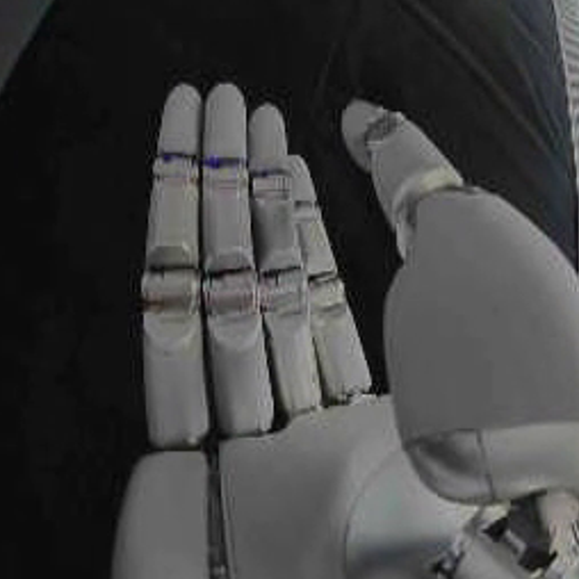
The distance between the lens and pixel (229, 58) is 54.6 centimeters.
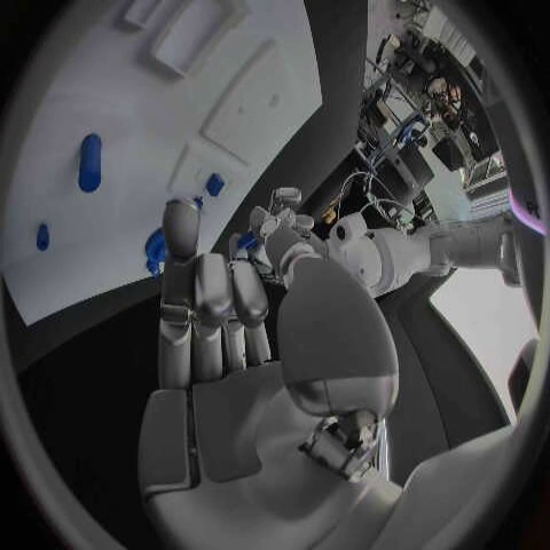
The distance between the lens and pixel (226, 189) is 23.6 centimeters.
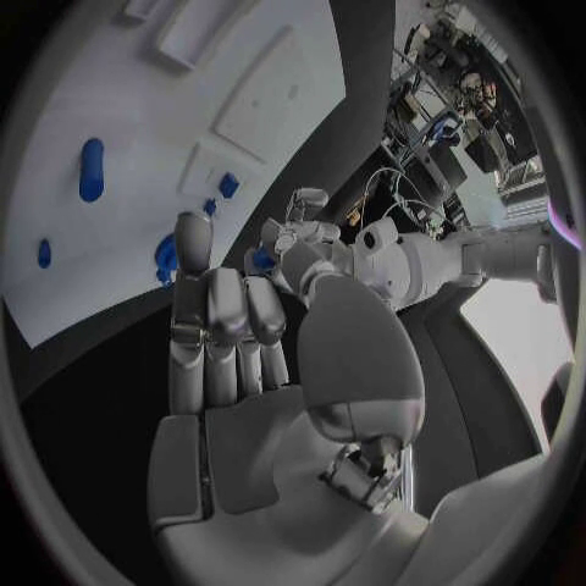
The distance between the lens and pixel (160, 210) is 14.3 centimeters.
